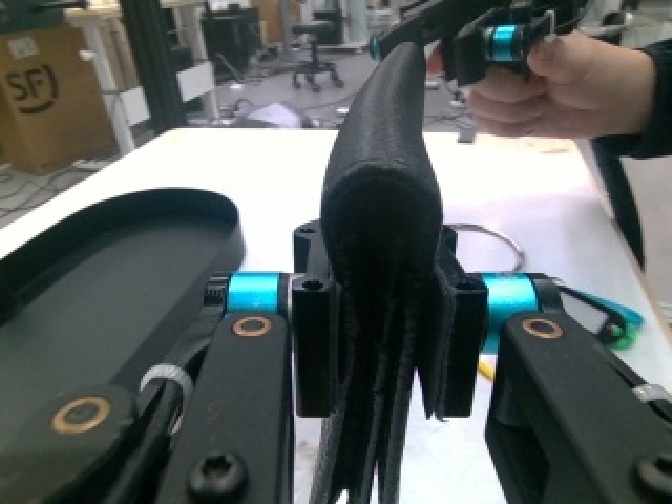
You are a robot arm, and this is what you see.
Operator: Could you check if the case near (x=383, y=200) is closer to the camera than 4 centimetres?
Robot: No
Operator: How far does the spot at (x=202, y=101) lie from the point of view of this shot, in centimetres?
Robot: The depth is 270.9 centimetres.
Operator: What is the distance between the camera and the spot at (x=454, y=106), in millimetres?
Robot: About 2897 millimetres from the camera.
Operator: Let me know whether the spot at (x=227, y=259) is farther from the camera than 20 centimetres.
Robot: Yes
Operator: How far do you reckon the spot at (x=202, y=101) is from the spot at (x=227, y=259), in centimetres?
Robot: About 265.6 centimetres apart.
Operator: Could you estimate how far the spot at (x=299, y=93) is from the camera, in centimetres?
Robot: I'd say 331.1 centimetres.
